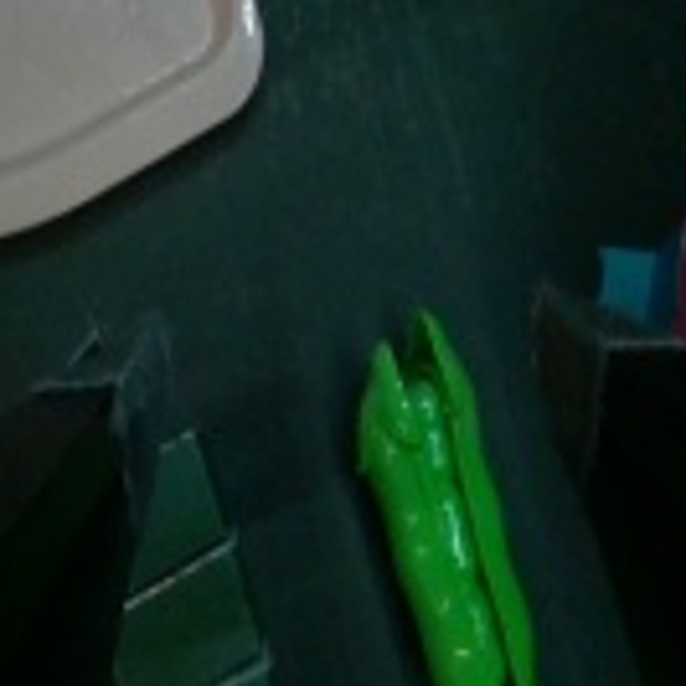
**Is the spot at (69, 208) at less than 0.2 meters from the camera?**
Nope.

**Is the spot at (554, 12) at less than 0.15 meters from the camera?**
Nope.

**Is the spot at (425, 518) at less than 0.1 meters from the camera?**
Nope.

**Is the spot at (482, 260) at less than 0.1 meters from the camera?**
Nope.

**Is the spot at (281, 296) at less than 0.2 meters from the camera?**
Nope.

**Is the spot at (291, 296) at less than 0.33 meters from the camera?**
Yep.

